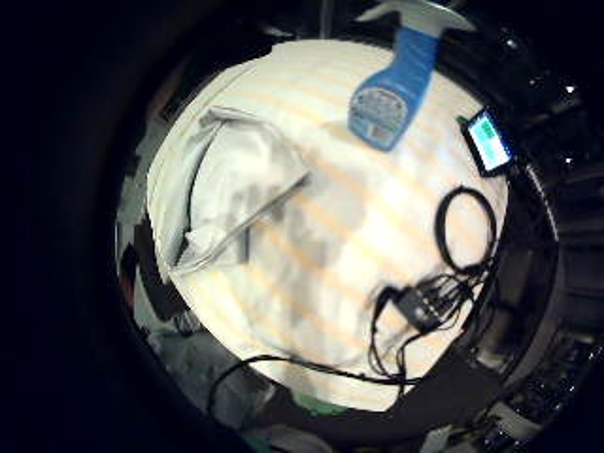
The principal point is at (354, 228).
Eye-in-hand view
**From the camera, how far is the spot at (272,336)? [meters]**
Somewhere near 0.185 m.

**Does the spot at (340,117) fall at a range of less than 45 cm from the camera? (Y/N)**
Y

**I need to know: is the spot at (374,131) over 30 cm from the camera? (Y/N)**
N

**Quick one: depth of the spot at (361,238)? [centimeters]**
Roughly 21.4 cm from the viewpoint.

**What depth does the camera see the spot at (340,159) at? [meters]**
Roughly 0.223 m.

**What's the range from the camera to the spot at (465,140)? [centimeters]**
It's roughly 24.9 cm from the lens.

